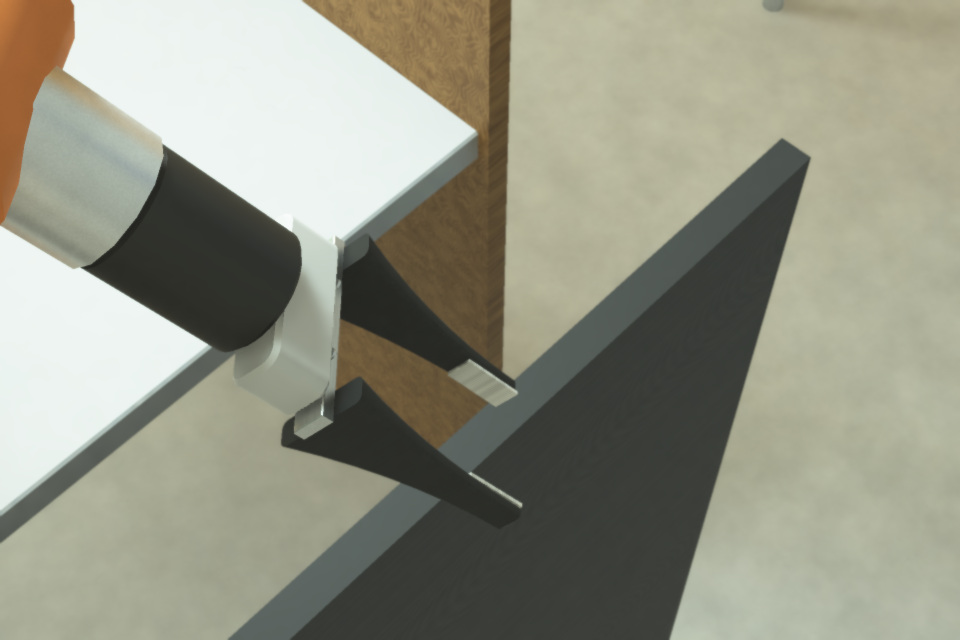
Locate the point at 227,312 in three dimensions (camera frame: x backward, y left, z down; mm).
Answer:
(-513, 87, -3)

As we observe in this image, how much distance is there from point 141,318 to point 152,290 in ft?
1.474

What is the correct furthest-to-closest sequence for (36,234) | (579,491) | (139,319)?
(139,319)
(579,491)
(36,234)

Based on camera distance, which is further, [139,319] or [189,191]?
[139,319]

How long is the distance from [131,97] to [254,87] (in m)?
0.086

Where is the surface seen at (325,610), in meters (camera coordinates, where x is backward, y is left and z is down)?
(-0.675, 0.070, 0.132)

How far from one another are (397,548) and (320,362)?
0.191 metres

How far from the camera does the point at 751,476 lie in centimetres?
158.8

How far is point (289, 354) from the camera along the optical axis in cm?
51.9

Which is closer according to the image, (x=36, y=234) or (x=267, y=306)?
(x=36, y=234)

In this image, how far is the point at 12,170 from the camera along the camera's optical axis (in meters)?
0.451

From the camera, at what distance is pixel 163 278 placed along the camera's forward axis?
49.9cm

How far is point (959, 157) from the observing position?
182.4 cm

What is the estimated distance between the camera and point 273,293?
0.517 m

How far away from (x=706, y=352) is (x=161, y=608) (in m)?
0.811

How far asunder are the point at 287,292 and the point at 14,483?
1.396 ft

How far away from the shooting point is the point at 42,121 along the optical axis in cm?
46.2

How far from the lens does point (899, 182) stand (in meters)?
1.803

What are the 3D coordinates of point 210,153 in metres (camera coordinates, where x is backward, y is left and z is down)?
(-1.013, 0.183, -0.113)

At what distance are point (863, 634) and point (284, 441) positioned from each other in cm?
108.4

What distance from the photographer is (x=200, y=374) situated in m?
0.941

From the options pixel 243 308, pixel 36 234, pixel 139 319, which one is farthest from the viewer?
pixel 139 319

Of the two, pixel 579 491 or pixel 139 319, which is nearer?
pixel 579 491
